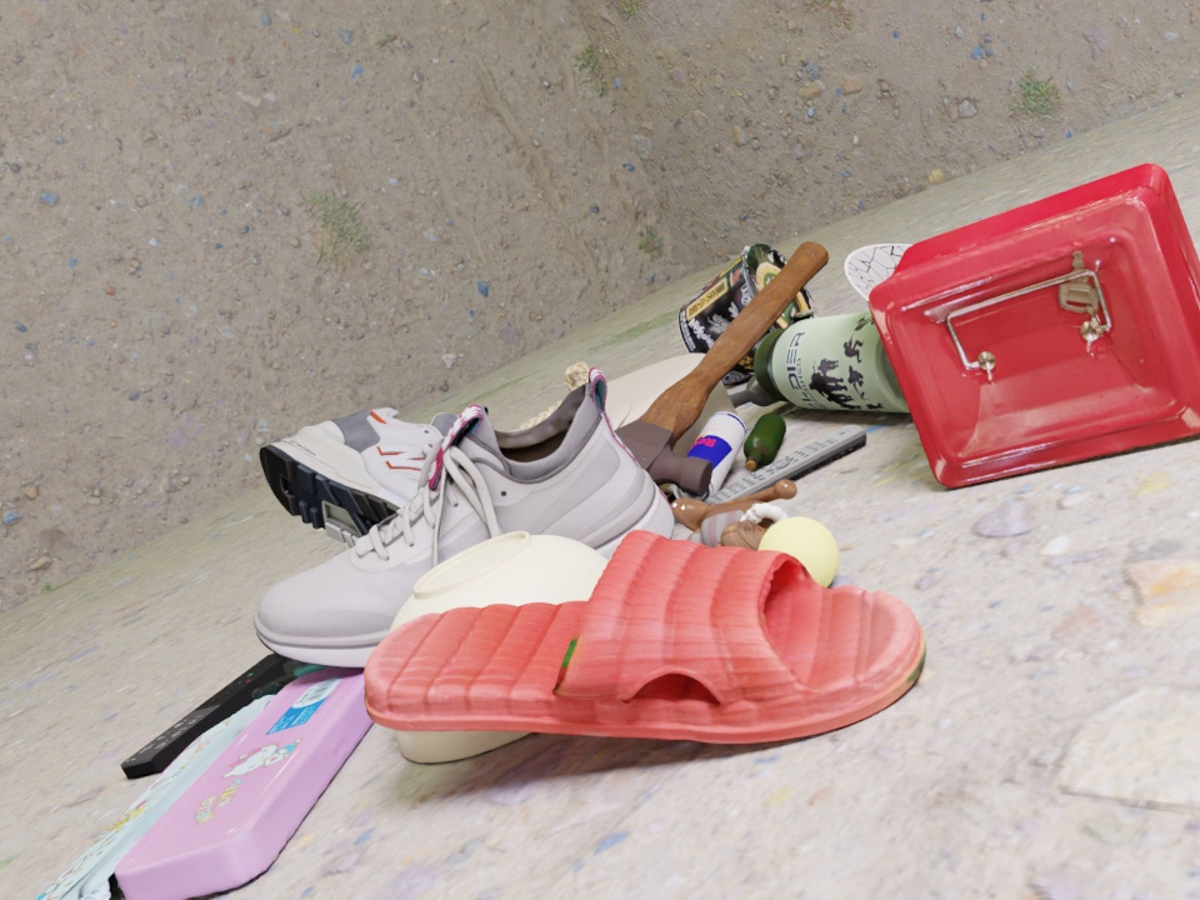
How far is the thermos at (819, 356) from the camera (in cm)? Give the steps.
Edge pixels: (750, 386), (902, 392)
True span across the view ≈ 12.0 cm
Apparent span = √((902 − 750)² + (392 − 386)²) = 152 px
Focal length ≈ 1150 px
Depth = focal length × true span / apparent span = 1150 × 12.0 / 152 = 90.8 cm
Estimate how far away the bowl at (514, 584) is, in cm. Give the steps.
Edge pixels: (526, 532), (418, 763)
True span across the view ≈ 13.6 cm
Apparent span = √((526 − 418)² + (763 − 532)²) = 255 px
Depth = focal length × true span / apparent span = 1150 × 13.6 / 255 = 61.3 cm
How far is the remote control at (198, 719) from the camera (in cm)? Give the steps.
Edge pixels: (127, 778), (289, 660)
True span across the view ≈ 14.2 cm
Apparent span = √((289 − 127)² + (778 − 660)²) = 200 px
Depth = focal length × true span / apparent span = 1150 × 14.2 / 200 = 81.7 cm
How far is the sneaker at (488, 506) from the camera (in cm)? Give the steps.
Edge pixels: (256, 632), (644, 468)
True span across the view ≈ 25.8 cm
Apparent span = √((644 − 256)² + (632 − 468)²) = 421 px
Depth = focal length × true span / apparent span = 1150 × 25.8 / 421 = 70.5 cm
